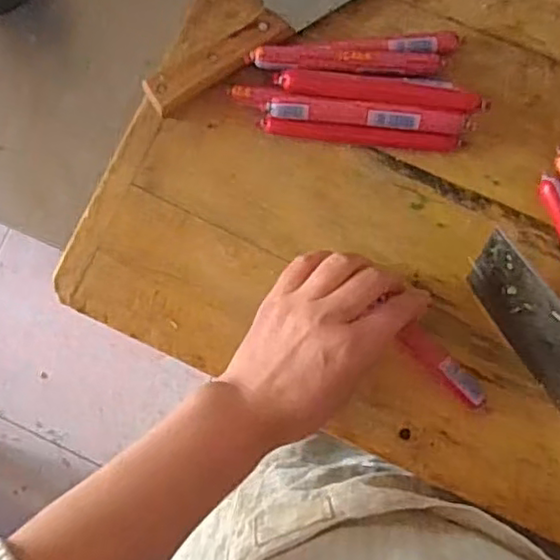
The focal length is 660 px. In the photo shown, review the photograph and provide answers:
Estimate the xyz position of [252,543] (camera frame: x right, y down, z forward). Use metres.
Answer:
(-0.017, 0.160, 0.418)

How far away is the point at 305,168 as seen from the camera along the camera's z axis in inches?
18.67

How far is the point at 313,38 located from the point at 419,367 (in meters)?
0.249

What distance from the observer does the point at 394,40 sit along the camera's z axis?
0.465 m

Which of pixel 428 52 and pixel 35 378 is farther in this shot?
pixel 35 378

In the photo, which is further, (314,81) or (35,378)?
(35,378)

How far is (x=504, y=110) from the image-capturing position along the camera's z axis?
0.474 m

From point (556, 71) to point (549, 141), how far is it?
0.056 meters

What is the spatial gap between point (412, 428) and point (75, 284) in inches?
9.88

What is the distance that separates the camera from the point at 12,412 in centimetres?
135.0

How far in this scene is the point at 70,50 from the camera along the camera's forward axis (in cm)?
54.8

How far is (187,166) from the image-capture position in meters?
0.472

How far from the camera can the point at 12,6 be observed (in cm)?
56.5

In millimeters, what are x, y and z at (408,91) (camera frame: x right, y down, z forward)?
(89, -131, 449)

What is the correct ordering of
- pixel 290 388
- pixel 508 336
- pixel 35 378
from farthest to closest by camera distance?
pixel 35 378, pixel 508 336, pixel 290 388

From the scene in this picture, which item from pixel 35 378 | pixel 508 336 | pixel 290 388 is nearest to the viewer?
pixel 290 388

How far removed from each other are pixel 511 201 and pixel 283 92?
0.591 ft

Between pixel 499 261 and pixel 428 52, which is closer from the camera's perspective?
pixel 499 261

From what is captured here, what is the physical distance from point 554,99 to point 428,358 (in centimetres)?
21.3

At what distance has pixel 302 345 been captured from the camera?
389mm

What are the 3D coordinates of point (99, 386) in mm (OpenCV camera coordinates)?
(-369, 216, 1369)

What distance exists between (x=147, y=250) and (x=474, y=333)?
0.232 meters

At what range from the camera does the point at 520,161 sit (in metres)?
0.468
